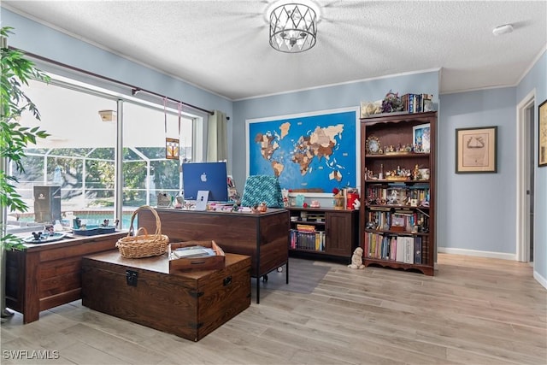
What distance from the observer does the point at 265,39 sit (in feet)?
10.2

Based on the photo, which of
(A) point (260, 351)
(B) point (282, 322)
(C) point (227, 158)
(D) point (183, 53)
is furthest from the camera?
(C) point (227, 158)

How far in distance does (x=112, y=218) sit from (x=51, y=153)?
97cm

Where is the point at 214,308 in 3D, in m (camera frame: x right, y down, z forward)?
(-0.42, 0.90, 2.14)

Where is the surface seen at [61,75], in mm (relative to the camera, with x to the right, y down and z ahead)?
(-2081, -1047, 2926)

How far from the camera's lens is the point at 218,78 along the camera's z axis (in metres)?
4.27

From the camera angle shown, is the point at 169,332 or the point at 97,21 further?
the point at 97,21

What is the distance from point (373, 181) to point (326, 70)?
160cm

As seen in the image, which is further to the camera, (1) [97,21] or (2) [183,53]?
(2) [183,53]

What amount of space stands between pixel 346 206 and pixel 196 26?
9.48ft

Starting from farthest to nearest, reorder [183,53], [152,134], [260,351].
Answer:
[152,134]
[183,53]
[260,351]

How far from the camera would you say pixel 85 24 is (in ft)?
9.16

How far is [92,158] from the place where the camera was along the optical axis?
3.43 metres

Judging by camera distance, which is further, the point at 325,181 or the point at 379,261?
the point at 325,181

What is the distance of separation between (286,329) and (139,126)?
10.4 feet

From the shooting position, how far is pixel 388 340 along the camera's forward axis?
80.0 inches

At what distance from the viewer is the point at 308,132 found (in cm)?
468

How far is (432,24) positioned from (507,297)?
2677 millimetres

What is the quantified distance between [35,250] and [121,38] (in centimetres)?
216

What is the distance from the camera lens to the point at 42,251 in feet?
7.58

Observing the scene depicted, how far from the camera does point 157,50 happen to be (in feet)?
10.9

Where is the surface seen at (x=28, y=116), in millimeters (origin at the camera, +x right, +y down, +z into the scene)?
(-2376, -638, 2896)

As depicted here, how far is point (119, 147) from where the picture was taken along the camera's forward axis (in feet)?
11.8
